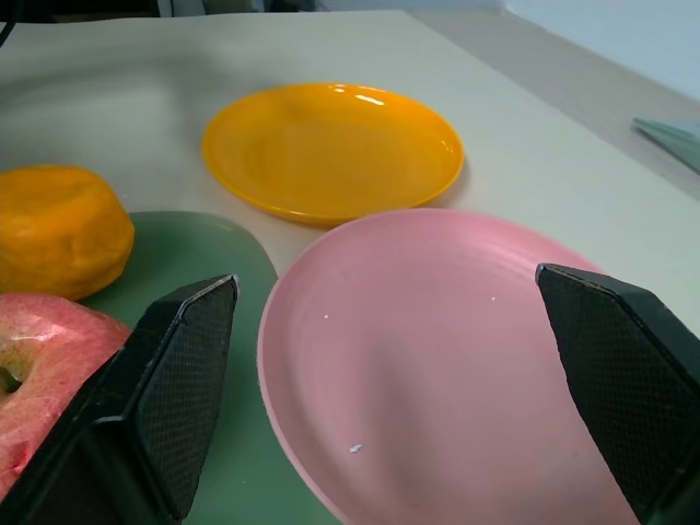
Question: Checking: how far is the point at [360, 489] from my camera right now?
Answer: 16.0 cm

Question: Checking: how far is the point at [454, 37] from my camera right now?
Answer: 60.9 cm

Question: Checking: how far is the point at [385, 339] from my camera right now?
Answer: 22.1 cm

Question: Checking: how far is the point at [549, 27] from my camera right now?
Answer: 62.4 cm

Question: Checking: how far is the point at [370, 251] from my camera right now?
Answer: 26.1 cm

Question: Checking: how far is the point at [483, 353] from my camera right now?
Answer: 21.8 cm

